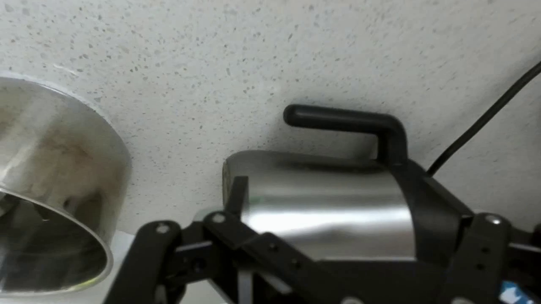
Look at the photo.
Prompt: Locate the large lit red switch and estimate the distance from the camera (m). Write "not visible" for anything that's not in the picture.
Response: not visible

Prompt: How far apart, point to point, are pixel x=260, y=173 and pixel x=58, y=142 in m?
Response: 0.141 m

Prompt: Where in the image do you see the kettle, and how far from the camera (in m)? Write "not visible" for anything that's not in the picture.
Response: x=331, y=202, 0.232 m

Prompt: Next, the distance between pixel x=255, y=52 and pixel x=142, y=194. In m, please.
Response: 0.216 m

